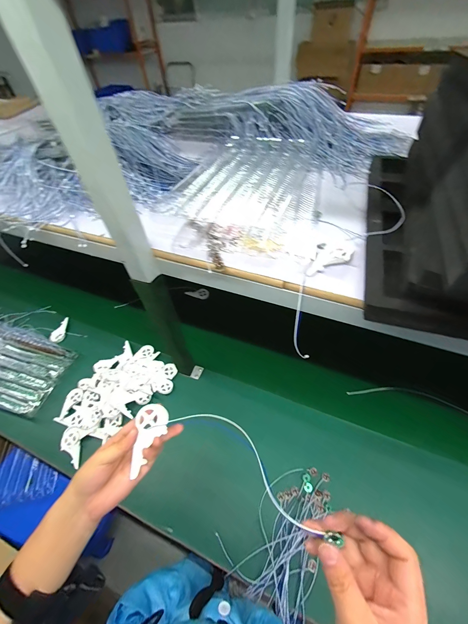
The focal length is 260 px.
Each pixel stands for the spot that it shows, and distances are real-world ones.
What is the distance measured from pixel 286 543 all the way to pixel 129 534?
974 mm

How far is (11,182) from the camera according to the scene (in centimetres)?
60.3

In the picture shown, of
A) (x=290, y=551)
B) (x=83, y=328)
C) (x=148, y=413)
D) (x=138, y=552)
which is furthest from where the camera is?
(x=138, y=552)

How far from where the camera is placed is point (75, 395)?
782mm

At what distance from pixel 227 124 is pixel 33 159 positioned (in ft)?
1.644

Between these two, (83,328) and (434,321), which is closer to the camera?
(434,321)

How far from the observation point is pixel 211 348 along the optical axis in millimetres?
851

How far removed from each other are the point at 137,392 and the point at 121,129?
0.674 metres

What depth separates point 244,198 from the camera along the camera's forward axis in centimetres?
49.6

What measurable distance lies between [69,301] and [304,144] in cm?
168.0

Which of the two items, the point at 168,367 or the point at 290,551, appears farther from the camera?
the point at 168,367

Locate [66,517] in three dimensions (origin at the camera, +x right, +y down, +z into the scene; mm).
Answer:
(-206, 253, 323)

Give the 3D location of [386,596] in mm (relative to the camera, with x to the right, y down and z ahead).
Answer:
(127, 238, 219)

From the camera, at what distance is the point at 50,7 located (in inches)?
9.95

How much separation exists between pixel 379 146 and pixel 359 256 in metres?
0.463

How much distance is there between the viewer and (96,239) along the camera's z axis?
1.720ft

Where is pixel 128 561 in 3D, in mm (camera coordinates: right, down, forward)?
(-447, 1057, 1114)

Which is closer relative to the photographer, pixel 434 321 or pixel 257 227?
pixel 434 321

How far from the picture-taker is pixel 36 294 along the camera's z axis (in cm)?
159.6

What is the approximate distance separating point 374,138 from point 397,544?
0.878 metres

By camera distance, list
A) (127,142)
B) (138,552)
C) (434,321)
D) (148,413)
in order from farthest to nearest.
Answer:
(138,552) → (127,142) → (148,413) → (434,321)

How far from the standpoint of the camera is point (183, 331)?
0.823 metres

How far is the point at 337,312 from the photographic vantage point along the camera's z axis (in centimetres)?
41.6
